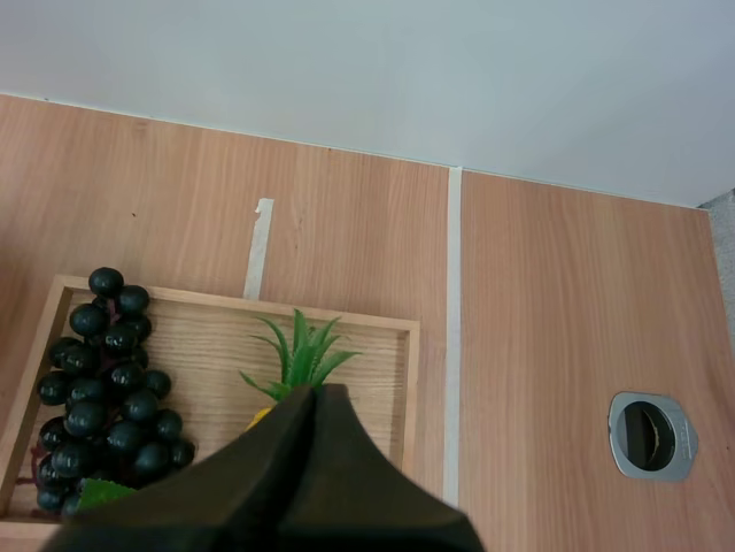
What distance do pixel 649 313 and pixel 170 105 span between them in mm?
455

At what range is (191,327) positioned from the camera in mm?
326

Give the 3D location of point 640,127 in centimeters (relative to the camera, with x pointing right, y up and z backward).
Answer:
(20.7, 11.8, -33.8)

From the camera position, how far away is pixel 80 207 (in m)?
0.346

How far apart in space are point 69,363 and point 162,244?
0.115m

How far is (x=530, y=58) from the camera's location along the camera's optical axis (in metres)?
0.283

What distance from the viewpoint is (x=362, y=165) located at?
15.68 inches

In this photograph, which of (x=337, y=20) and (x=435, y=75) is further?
(x=435, y=75)

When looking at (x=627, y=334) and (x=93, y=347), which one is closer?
(x=93, y=347)

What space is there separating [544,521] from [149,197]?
401 millimetres

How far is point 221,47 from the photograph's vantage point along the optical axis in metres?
0.297

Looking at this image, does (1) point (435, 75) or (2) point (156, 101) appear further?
(2) point (156, 101)

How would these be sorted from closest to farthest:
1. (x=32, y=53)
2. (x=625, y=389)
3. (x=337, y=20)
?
1. (x=337, y=20)
2. (x=32, y=53)
3. (x=625, y=389)

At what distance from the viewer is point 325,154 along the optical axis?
39.5 cm

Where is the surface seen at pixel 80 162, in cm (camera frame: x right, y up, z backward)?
(-23.4, 9.5, -35.6)

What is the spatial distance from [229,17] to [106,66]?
0.117 meters

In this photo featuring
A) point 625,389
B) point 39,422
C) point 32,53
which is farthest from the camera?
point 625,389

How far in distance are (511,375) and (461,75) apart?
23.4cm

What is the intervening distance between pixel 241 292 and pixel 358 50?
0.638 feet

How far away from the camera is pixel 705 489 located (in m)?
0.367

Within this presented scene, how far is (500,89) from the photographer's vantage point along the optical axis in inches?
12.29

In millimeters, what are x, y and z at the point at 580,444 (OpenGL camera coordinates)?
(171, -133, -359)

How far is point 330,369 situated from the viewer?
288mm
